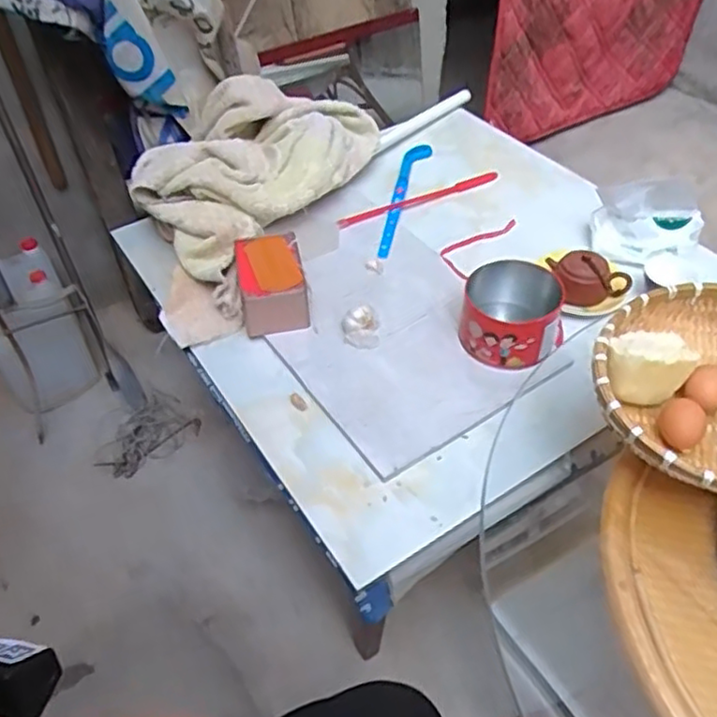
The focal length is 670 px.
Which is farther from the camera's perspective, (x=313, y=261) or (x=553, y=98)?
(x=553, y=98)

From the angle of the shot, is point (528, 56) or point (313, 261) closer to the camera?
point (313, 261)

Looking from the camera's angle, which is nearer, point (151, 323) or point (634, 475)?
point (634, 475)

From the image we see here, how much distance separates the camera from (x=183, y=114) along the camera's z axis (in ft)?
3.996

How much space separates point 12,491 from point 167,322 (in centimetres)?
62.5

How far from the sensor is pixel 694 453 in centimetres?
67.6

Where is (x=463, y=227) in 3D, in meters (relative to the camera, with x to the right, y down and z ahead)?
(0.179, -0.225, 1.141)

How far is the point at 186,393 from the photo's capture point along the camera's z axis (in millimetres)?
1569

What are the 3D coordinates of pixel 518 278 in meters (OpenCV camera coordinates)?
(0.229, -0.114, 0.959)

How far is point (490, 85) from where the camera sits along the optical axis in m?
1.899

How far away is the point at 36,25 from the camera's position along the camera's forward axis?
1085mm

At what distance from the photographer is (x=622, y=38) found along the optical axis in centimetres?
211.2

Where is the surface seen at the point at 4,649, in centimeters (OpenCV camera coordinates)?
(-17.9, 14.6, 33.2)

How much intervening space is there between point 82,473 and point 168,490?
18.1 centimetres

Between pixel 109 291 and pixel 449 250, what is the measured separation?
0.932 metres

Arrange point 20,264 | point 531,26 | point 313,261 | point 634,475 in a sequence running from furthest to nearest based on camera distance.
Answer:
1. point 531,26
2. point 20,264
3. point 313,261
4. point 634,475

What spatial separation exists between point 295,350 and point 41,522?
2.431 ft

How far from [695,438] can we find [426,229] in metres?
0.613

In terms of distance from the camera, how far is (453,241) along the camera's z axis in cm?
112.8

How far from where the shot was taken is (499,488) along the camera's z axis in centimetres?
80.8

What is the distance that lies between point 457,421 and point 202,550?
2.306 feet

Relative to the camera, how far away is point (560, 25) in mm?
1895

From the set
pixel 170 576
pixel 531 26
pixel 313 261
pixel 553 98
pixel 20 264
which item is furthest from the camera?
pixel 553 98
